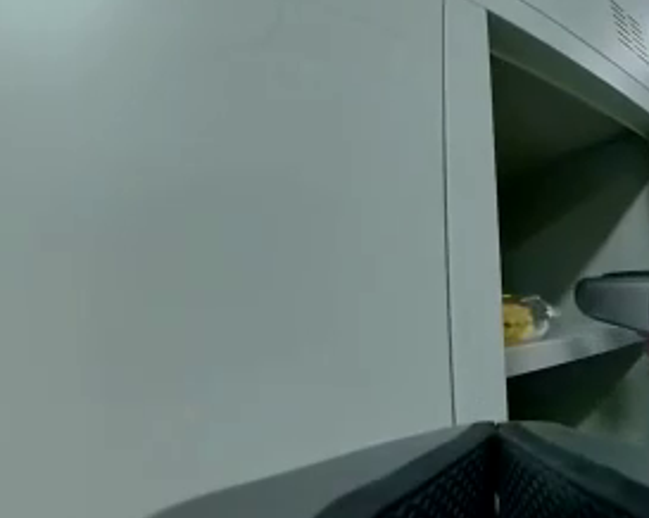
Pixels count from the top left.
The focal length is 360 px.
### Give the depth of the point at (633, 193) relative to the camera. (Unit: millimetres) Return JSON.
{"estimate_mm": 295}

### For the point at (586, 476) and the packet @ (521, 319), whose distance to the camera is larger? Return JSON.
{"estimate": "packet @ (521, 319)"}

### Taking the point at (155, 255) as the reference, how far behind it is the point at (640, 131) in depth? (Unit: millimetres) Return JSON.
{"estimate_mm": 119}

### How far from the camera would you say the point at (341, 243) is? (Unit: millimetres) Return JSON.
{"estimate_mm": 135}

### Let me know the depth of the point at (362, 445). (Unit: millimetres) Return JSON.
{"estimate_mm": 128}

